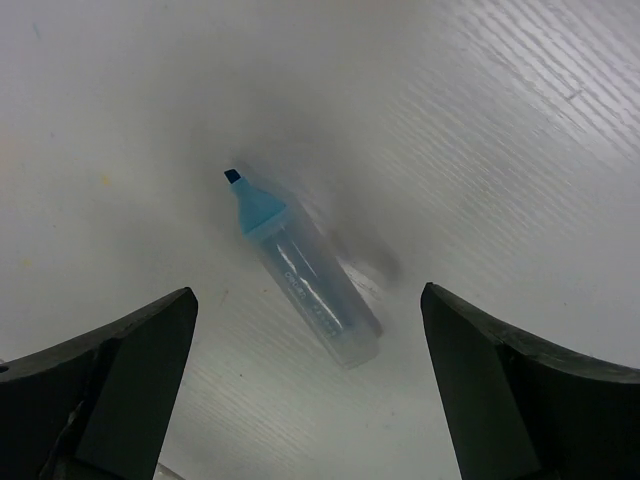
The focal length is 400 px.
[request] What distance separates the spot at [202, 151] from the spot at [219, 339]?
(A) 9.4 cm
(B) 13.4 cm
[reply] (A) 9.4 cm
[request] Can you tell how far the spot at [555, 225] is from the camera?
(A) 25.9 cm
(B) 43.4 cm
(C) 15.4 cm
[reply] (C) 15.4 cm
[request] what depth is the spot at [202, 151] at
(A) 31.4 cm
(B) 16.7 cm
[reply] (B) 16.7 cm
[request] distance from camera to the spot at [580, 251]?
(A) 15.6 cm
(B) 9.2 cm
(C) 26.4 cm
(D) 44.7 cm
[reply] (A) 15.6 cm
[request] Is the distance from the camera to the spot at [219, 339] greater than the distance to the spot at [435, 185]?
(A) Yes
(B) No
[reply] (A) Yes
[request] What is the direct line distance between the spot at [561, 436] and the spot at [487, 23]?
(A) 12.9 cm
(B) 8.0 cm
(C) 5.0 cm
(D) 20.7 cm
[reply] (A) 12.9 cm
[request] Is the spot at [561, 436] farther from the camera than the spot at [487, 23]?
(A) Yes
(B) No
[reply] (B) No
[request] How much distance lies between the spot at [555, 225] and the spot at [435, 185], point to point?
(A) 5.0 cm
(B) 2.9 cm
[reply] (A) 5.0 cm
